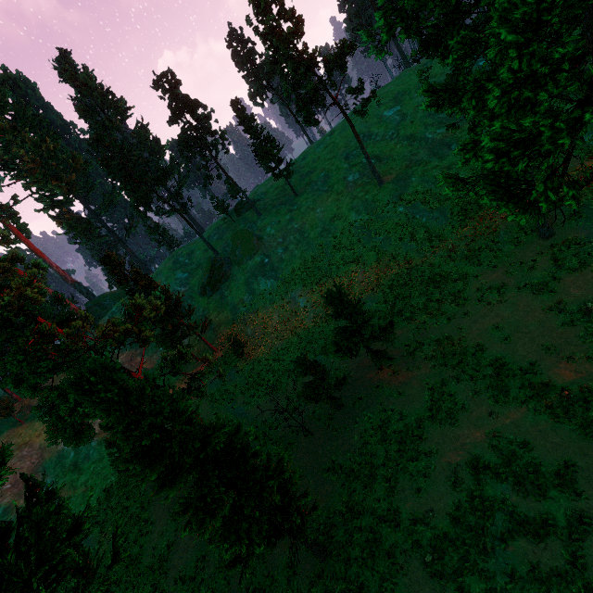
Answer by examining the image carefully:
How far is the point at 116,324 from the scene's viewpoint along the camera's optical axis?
16.9 meters

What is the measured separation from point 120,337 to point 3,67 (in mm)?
92374

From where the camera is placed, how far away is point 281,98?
58500 millimetres

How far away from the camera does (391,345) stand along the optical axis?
26141mm

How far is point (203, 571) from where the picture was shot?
19.5 metres

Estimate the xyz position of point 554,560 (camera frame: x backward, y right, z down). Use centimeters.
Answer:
(-1250, 1088, 1111)

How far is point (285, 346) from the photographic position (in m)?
32.7

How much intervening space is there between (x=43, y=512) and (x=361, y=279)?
2948cm

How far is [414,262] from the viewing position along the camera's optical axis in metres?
30.5

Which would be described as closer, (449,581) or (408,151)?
(449,581)

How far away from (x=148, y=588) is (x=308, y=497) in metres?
16.6

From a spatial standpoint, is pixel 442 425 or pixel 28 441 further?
pixel 28 441

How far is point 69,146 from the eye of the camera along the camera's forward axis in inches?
2817

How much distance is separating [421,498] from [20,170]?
79.4 m

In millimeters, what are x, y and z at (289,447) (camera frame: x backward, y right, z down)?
(-22625, -530, 11560)

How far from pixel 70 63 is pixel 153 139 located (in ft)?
56.8

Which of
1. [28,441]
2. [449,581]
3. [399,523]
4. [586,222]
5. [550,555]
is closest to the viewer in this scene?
[550,555]

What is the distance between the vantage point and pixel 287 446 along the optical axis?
75.1 feet

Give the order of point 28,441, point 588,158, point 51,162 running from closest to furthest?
1. point 588,158
2. point 28,441
3. point 51,162

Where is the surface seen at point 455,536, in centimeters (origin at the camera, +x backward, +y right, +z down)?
(-1447, 775, 1169)

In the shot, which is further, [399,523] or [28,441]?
[28,441]

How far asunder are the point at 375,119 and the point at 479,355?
1712 inches

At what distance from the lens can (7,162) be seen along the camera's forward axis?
55.7 meters
